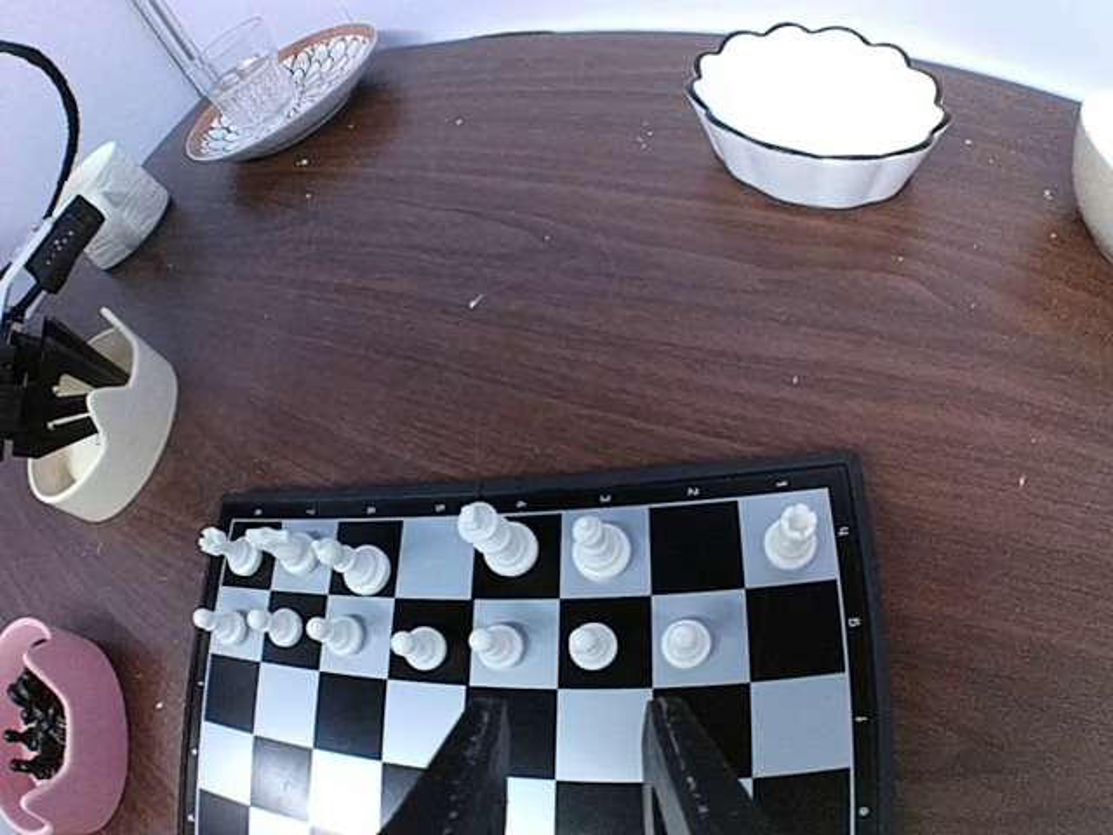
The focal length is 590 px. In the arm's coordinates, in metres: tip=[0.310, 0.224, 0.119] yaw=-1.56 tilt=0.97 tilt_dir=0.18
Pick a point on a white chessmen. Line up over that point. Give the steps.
White chessmen: pixel (508, 543)
Where the gripper would land: (643, 726)
Offset right in the picture ≈ -0.041 m
Offset up in the picture ≈ 0.063 m
Picture right, in the arm's axes = (cos(yaw), sin(yaw)) = (cos(-1.56), sin(-1.56)) = (0.011, -1.000)
Picture up, in the arm's axes = (-sin(yaw), cos(yaw)) = (1.000, 0.011)
Move = offset right × picture right + offset up × picture up = -0.041 × (0.011, -1.000) + 0.063 × (1.000, 0.011) = (0.063, 0.042) m
Goal = tip + move = (0.310, 0.224) + (0.063, 0.042) = (0.373, 0.266) m
Distance to move = √(0.063² + 0.042²) = 0.076 m
Lined up already (within 0.02 m)? 0.076 ≥ 0.02, so no
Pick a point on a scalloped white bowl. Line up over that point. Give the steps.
Scalloped white bowl: pixel (821, 117)
Where the gripper would land: (643, 726)
Offset right in the picture ≈ 0.131 m
Offset up in the picture ≈ 0.297 m
Picture right, in the arm's axes = (cos(yaw), sin(yaw)) = (cos(-1.56), sin(-1.56)) = (0.011, -1.000)
Picture up, in the arm's axes = (-sin(yaw), cos(yaw)) = (1.000, 0.011)
Move = offset right × picture right + offset up × picture up = 0.131 × (0.011, -1.000) + 0.297 × (1.000, 0.011) = (0.298, -0.128) m
Goal = tip + move = (0.310, 0.224) + (0.298, -0.128) = (0.608, 0.096) m
Distance to move = √(0.298² + (-0.128)²) = 0.324 m
Lined up already (within 0.02 m)? 0.324 ≥ 0.02, so no
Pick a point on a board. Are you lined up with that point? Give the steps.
Board: pixel (310, 740)
Where the gripper would land: (643, 726)
Offset right in the picture ≈ -0.126 m
Offset up in the picture ≈ -0.011 m
Picture right, in the arm's axes = (cos(yaw), sin(yaw)) = (cos(-1.56), sin(-1.56)) = (0.011, -1.000)
Picture up, in the arm's axes = (-sin(yaw), cos(yaw)) = (1.000, 0.011)
Move = offset right × picture right + offset up × picture up = -0.126 × (0.011, -1.000) + (-0.011) × (1.000, 0.011) = (-0.012, 0.126) m
Goal = tip + move = (0.310, 0.224) + (-0.012, 0.126) = (0.298, 0.350) m
Distance to move = √((-0.012)² + 0.126²) = 0.127 m
Lined up (within 0.02 m)? 0.127 ≥ 0.02, so no
